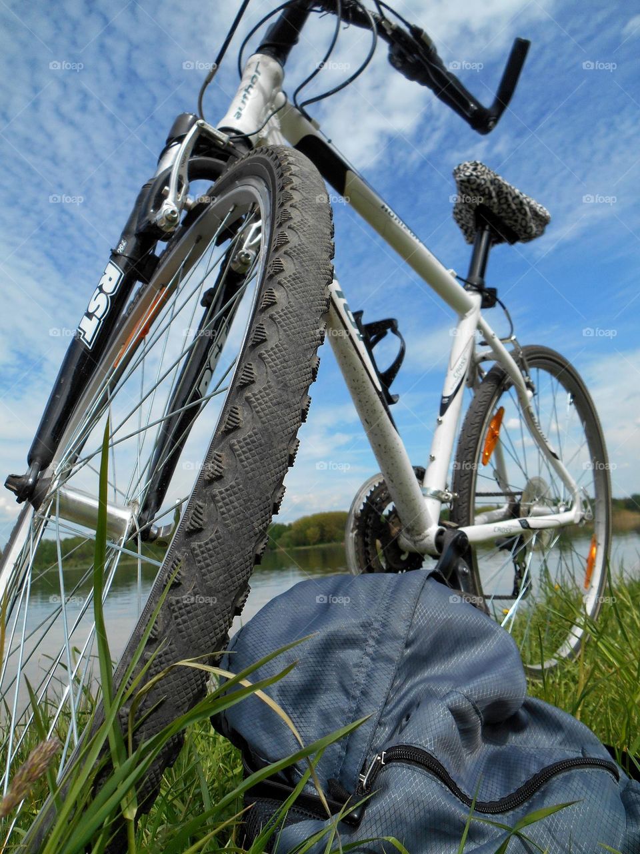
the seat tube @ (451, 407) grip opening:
0.035 meters
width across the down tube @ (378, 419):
0.039 meters
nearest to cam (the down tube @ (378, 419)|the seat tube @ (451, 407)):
the down tube
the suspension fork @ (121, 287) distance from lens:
0.954 meters
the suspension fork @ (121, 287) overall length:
0.485 meters
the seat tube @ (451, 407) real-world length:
0.382 meters
